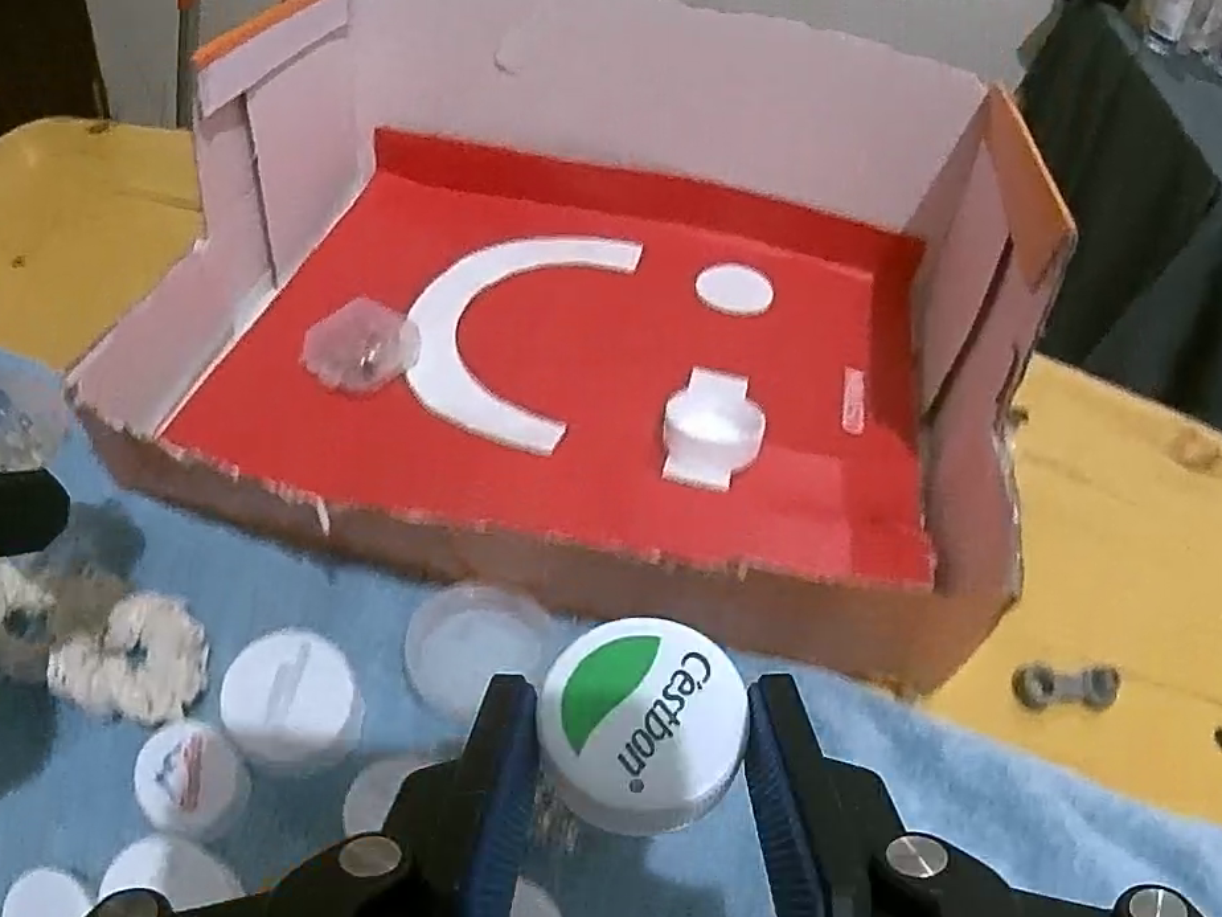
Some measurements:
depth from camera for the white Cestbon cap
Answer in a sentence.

That's 105 millimetres.

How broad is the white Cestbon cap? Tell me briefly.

28 millimetres wide.

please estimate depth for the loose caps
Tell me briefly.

About 177 millimetres.

